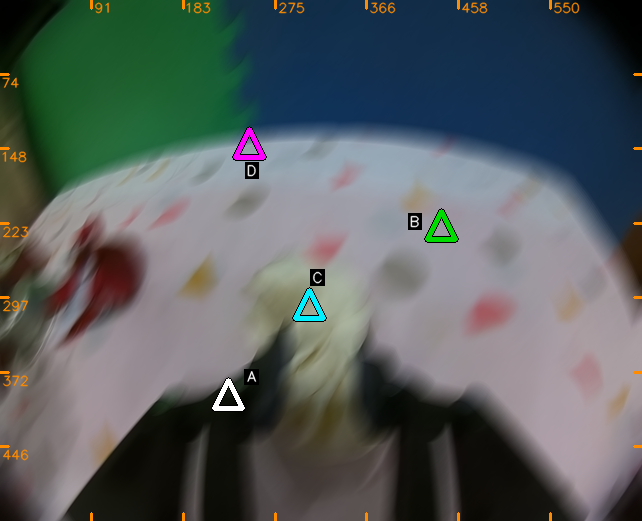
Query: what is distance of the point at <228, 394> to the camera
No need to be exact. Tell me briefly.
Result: 70 millimetres.
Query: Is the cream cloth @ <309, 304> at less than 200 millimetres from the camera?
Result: Yes.
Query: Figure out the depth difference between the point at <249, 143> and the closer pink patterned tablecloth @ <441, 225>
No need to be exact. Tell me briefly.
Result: Around 119 millimetres, I think.
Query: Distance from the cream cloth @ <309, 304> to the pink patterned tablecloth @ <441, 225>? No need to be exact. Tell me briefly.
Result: 138 millimetres or so.
